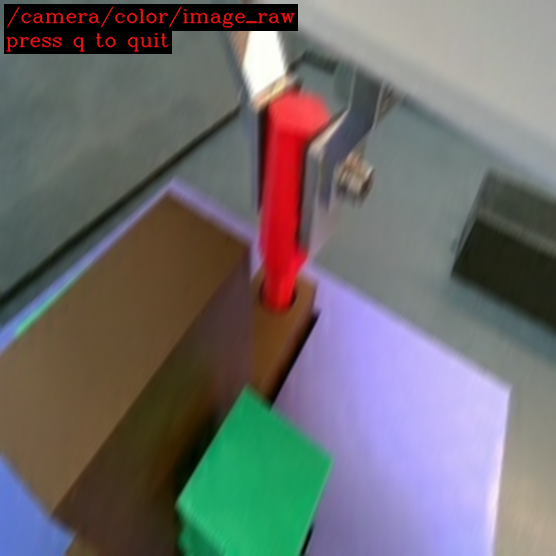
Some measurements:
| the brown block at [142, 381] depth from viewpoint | 2.8 in |
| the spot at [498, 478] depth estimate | 5.9 in |
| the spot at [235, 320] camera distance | 4.0 in |
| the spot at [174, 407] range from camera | 3.3 in |
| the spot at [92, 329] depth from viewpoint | 3.0 in |
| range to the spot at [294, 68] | 19.9 in |
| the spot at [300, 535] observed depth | 3.2 in |
